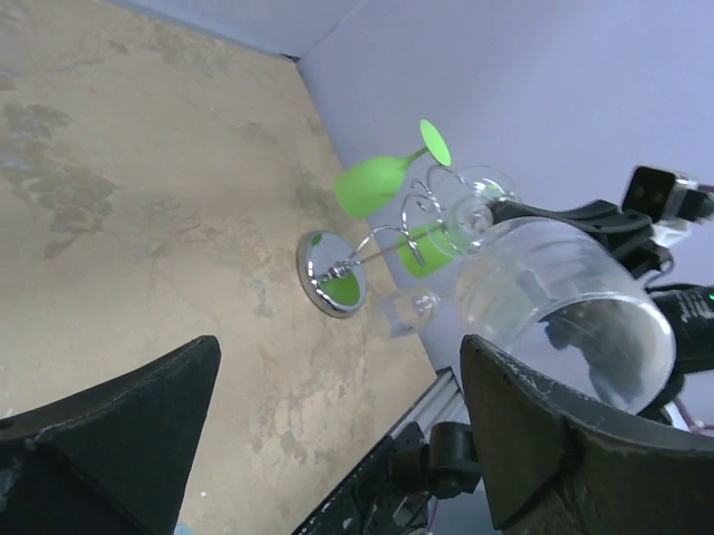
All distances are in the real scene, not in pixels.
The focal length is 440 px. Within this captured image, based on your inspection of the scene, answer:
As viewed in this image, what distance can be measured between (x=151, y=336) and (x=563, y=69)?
28.70 inches

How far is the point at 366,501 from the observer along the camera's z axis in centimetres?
58.3

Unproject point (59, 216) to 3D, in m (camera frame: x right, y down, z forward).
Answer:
(-0.295, -0.053, 0.417)

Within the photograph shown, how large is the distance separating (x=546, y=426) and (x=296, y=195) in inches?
26.72

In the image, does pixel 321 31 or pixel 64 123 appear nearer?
pixel 64 123

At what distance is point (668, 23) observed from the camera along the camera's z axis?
63.3cm

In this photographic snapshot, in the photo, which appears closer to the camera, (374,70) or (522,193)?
(522,193)

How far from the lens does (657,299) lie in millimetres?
356

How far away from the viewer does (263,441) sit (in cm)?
50.1

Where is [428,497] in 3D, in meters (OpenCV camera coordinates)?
(0.105, 0.359, 0.684)

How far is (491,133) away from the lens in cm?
78.5

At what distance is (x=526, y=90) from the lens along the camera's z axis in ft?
2.44

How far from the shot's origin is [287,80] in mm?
843

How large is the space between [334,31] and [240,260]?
58.2 cm

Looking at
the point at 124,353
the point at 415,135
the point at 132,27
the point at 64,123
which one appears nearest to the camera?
the point at 124,353

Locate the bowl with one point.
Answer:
[571,303]

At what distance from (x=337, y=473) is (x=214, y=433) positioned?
191 millimetres

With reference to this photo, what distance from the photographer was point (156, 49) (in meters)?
0.60
